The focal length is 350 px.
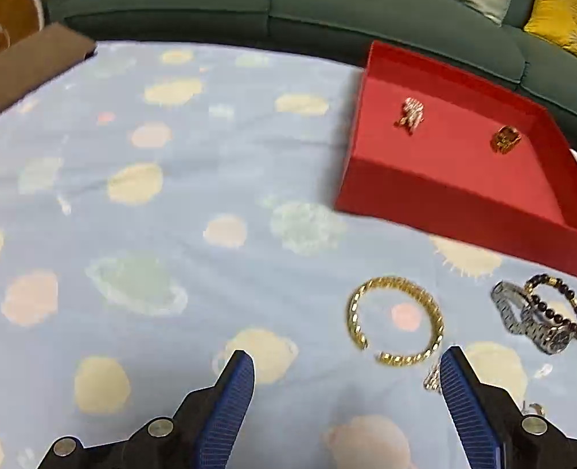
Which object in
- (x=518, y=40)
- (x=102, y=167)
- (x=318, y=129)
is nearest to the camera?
(x=102, y=167)

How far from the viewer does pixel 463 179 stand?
0.295 m

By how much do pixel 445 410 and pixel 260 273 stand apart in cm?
13.5

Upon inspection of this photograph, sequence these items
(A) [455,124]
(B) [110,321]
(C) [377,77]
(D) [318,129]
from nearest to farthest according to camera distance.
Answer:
(B) [110,321] → (D) [318,129] → (A) [455,124] → (C) [377,77]

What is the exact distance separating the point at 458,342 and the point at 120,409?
0.198 m

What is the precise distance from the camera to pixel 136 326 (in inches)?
7.20

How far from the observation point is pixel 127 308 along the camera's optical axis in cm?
18.9

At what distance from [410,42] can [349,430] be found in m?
0.893

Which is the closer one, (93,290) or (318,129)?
(93,290)

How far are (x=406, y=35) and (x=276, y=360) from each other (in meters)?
0.869

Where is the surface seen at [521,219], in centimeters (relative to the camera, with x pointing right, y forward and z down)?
(16.1, 21.0, -1.4)

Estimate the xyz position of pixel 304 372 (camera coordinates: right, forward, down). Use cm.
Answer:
(0.7, 17.6, 7.2)

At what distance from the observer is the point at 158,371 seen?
0.553 feet

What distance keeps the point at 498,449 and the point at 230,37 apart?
1.036m

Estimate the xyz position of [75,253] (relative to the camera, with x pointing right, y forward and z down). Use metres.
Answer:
(-0.143, 0.207, 0.009)

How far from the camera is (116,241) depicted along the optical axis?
0.216 m

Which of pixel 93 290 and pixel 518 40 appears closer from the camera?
pixel 93 290

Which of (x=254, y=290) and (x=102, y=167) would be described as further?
(x=102, y=167)

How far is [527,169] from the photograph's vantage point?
329 millimetres

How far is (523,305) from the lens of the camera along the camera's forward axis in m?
0.210

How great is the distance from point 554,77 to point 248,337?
1077 millimetres

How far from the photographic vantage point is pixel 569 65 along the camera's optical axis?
77.4 cm

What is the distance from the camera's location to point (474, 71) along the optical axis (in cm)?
78.0
